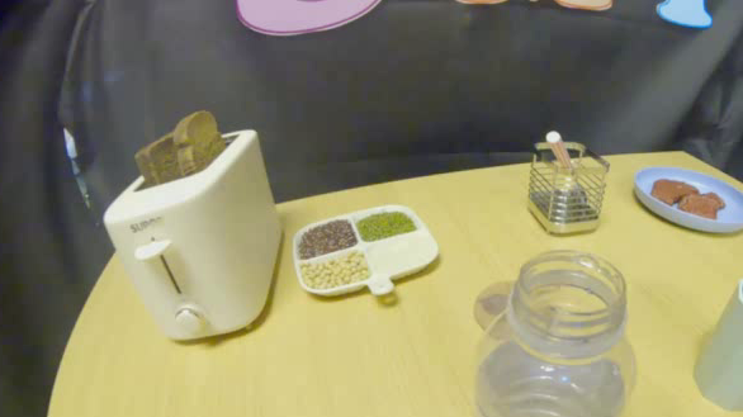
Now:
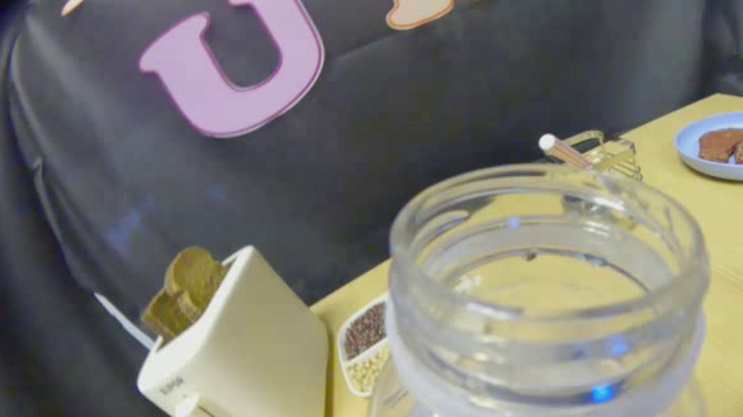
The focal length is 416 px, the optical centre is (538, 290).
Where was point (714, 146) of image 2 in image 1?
[665, 191]
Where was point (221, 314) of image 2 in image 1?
[222, 174]
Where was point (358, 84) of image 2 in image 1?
[395, 32]
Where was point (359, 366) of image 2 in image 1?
[313, 267]
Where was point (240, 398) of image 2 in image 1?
[203, 258]
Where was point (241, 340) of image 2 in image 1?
[226, 205]
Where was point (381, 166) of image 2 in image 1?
[375, 110]
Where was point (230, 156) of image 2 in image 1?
[251, 51]
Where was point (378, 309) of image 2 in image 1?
[340, 224]
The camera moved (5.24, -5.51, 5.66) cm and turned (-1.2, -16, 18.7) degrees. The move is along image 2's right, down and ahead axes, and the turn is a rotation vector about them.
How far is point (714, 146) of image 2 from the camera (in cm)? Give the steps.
In image 1: (665, 191)
Lens distortion: too large to triangulate
Depth ≈ 47.4 cm
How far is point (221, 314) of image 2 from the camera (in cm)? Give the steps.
In image 1: (222, 174)
Lens distortion: too large to triangulate
Depth ≈ 25.8 cm
